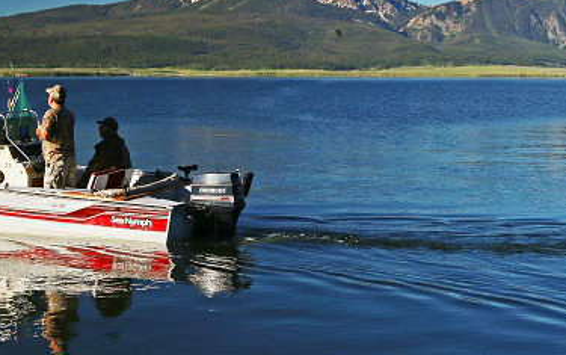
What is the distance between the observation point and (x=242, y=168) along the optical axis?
38175 millimetres

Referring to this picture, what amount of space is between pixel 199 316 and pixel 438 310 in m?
3.77

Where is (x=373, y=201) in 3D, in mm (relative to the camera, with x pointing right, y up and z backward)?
(2513, -670, -27502)

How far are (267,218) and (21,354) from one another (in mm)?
11682

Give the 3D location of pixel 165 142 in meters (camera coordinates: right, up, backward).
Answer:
(-6.04, 1.77, -51.40)

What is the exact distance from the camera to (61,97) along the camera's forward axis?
2033 centimetres

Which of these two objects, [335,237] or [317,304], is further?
[335,237]

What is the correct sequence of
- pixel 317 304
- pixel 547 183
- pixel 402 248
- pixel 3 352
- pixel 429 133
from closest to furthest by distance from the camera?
pixel 3 352 → pixel 317 304 → pixel 402 248 → pixel 547 183 → pixel 429 133

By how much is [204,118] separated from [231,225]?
55.9 metres

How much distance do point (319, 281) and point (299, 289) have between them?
52 cm

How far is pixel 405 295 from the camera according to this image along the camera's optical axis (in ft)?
54.3

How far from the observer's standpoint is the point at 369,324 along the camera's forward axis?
14.9 metres

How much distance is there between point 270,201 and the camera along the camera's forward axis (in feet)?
91.4

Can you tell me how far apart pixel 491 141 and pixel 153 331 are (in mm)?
40048

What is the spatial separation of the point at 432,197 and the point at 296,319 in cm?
1391

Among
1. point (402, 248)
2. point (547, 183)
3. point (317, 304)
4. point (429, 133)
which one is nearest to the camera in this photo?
point (317, 304)

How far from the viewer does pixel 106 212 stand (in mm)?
20907

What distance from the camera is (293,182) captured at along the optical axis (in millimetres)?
32585

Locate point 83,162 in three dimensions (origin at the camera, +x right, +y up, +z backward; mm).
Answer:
(-7984, 597, -40219)

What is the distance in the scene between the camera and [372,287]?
56.1ft

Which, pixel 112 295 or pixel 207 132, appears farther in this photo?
pixel 207 132

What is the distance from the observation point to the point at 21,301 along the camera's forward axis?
54.3ft

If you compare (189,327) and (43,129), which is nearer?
(189,327)
